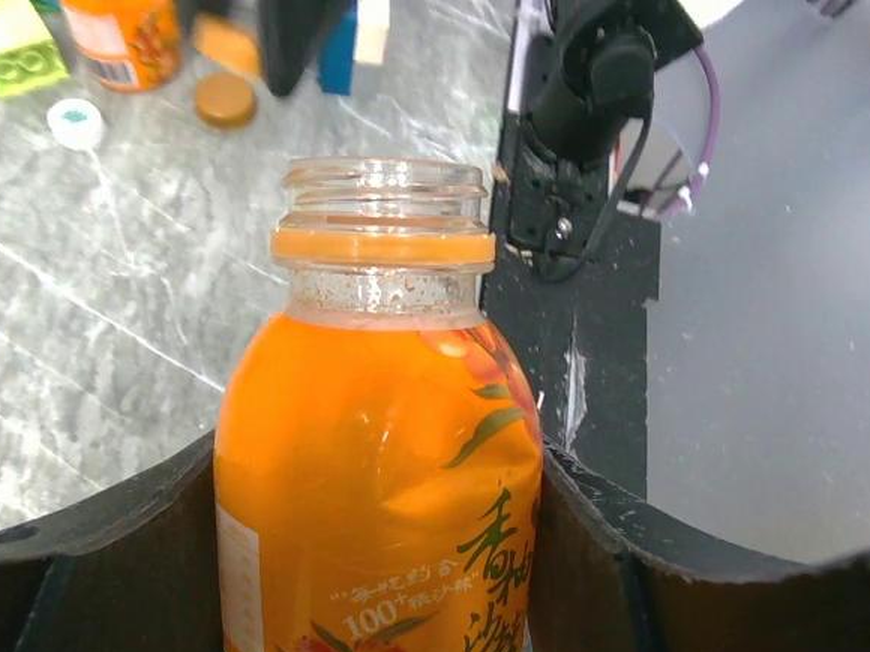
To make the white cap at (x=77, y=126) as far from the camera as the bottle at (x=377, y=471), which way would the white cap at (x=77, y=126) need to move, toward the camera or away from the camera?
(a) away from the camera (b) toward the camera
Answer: b
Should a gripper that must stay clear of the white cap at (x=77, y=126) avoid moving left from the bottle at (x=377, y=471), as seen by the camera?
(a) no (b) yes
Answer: b
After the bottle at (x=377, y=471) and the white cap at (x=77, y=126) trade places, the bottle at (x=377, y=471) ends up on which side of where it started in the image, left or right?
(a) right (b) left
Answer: b
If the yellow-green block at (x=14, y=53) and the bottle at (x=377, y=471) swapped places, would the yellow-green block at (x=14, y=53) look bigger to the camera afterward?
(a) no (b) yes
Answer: b
